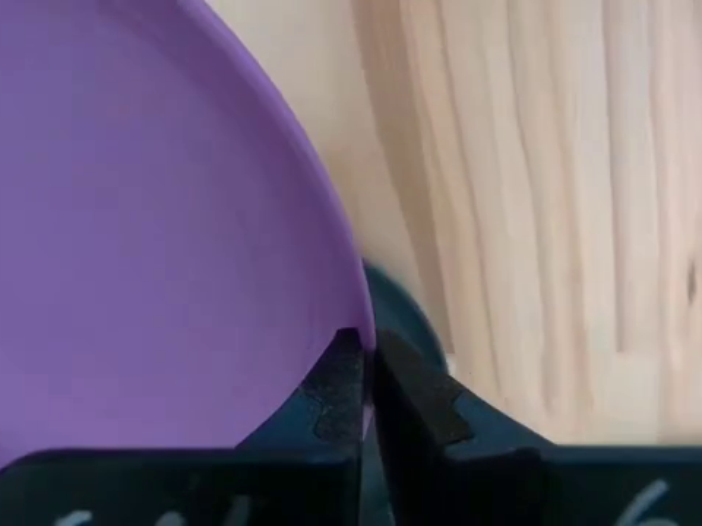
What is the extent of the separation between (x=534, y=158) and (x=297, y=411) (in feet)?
0.924

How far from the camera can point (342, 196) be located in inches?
11.95

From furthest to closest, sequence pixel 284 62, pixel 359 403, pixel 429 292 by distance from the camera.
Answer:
pixel 429 292
pixel 284 62
pixel 359 403

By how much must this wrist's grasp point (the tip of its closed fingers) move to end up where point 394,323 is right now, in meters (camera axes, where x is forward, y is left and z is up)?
(0.180, -0.021, -0.017)

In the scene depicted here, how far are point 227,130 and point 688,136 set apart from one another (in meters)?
0.313

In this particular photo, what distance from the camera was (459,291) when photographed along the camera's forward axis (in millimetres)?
321

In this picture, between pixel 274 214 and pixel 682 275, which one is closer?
pixel 274 214

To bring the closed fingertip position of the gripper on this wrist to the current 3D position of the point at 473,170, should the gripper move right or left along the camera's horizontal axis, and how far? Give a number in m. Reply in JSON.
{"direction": "right", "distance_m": 0.072}

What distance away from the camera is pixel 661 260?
32.4 centimetres

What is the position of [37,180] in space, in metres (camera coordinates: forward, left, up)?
(0.124, 0.085, 0.022)

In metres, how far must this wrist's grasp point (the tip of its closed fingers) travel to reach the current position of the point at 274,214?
0.041

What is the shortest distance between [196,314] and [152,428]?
47 mm

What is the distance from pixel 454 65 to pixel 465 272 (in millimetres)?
129

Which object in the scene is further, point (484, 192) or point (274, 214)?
point (484, 192)

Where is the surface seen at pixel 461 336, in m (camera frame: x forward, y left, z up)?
(0.327, -0.075, -0.050)

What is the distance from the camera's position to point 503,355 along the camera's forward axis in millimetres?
332

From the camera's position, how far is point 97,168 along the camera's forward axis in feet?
0.398

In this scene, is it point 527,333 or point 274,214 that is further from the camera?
point 527,333

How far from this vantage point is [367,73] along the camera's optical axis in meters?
0.289

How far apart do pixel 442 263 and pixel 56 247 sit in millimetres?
234

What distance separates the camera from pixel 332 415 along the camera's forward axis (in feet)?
0.215

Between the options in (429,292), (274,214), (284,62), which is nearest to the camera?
(274,214)

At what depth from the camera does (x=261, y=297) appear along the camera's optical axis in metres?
0.129

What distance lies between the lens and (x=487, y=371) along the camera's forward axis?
1.095ft

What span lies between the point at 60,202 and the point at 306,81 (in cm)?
19.4

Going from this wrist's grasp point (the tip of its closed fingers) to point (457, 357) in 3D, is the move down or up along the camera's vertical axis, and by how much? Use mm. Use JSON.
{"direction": "down", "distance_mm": 45}

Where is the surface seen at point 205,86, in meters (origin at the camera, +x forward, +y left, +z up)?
(0.108, 0.034, 0.041)
